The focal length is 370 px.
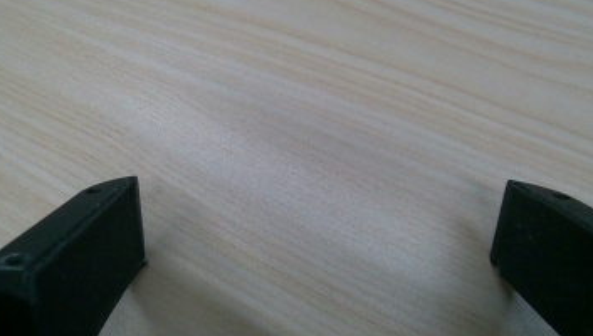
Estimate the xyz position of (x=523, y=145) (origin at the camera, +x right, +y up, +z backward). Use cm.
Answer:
(7.3, 0.7, -12.0)

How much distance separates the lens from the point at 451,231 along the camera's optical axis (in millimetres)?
108

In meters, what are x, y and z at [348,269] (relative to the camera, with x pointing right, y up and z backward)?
(0.014, -0.028, -0.101)

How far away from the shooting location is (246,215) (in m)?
0.11

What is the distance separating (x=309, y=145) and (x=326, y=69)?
31 millimetres

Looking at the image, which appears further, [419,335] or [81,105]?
[81,105]

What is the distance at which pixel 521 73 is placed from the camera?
131mm

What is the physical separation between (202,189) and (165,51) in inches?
2.25

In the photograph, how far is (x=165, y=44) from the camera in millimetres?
133

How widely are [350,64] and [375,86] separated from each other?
0.49 inches

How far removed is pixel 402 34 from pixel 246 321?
11.2 cm

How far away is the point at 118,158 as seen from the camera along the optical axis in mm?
113

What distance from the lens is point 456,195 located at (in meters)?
0.11

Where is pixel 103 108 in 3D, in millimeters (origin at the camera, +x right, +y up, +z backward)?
(-66, 20, -121)

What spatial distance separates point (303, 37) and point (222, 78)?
0.112 ft

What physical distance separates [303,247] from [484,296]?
0.166 ft

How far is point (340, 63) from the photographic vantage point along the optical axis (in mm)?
130

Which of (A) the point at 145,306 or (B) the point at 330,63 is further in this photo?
(B) the point at 330,63

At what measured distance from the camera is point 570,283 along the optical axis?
7.2cm

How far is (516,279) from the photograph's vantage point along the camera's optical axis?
0.308ft

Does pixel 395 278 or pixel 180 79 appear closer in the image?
pixel 395 278
